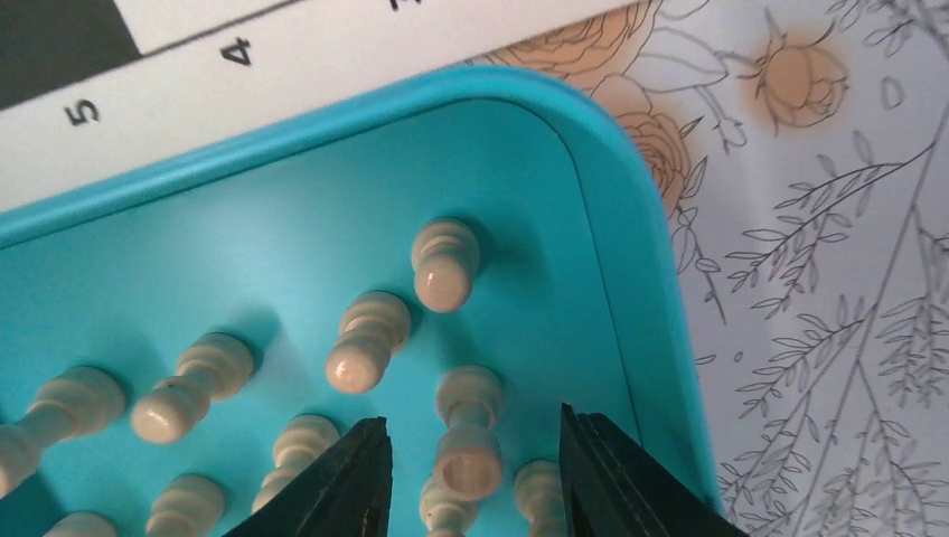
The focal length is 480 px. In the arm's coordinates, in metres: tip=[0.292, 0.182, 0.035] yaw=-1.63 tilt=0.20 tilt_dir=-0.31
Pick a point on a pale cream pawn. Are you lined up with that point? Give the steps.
Pale cream pawn: pixel (77, 405)
Spot straight below the gripper: (486, 443)
Offset right in the image ~ -0.094 m
Offset up in the image ~ 0.000 m
Image right, in the arm's axes = (cos(yaw), sin(yaw)) = (cos(-1.63), sin(-1.63)) = (-0.059, -0.998)
Image up, in the arm's axes = (-sin(yaw), cos(yaw)) = (0.998, -0.059)
Move = offset right * image right + offset up * image up = -0.094 * (-0.059, -0.998) + 0.000 * (0.998, -0.059) = (0.006, 0.094) m
New position = tip + move = (0.292, 0.182) + (0.006, 0.094) = (0.298, 0.276) m
Length of the move = sqrt(0.006**2 + 0.094**2) = 0.094 m
Lined up (within 0.02 m)? 0.094 >= 0.02, so no
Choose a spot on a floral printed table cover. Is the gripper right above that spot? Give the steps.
Floral printed table cover: pixel (776, 100)
Spot straight below the gripper: (486, 443)
Offset right in the image ~ 0.065 m
Offset up in the image ~ 0.067 m
Image right, in the arm's axes = (cos(yaw), sin(yaw)) = (cos(-1.63), sin(-1.63)) = (-0.059, -0.998)
Image up, in the arm's axes = (-sin(yaw), cos(yaw)) = (0.998, -0.059)
Move = offset right * image right + offset up * image up = 0.065 * (-0.059, -0.998) + 0.067 * (0.998, -0.059) = (0.063, -0.069) m
New position = tip + move = (0.292, 0.182) + (0.063, -0.069) = (0.355, 0.113) m
Length of the move = sqrt(0.063**2 + (-0.069)**2) = 0.093 m
Lined up (within 0.02 m)? 0.093 >= 0.02, so no
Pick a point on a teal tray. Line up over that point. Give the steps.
Teal tray: pixel (235, 239)
Spot straight below the gripper: (486, 443)
Offset right in the image ~ -0.057 m
Offset up in the image ~ 0.038 m
Image right, in the arm's axes = (cos(yaw), sin(yaw)) = (cos(-1.63), sin(-1.63)) = (-0.059, -0.998)
Image up, in the arm's axes = (-sin(yaw), cos(yaw)) = (0.998, -0.059)
Move = offset right * image right + offset up * image up = -0.057 * (-0.059, -0.998) + 0.038 * (0.998, -0.059) = (0.041, 0.055) m
New position = tip + move = (0.292, 0.182) + (0.041, 0.055) = (0.333, 0.237) m
Length of the move = sqrt(0.041**2 + 0.055**2) = 0.069 m
Lined up before the move (within 0.02 m)? 0.069 >= 0.02, so no
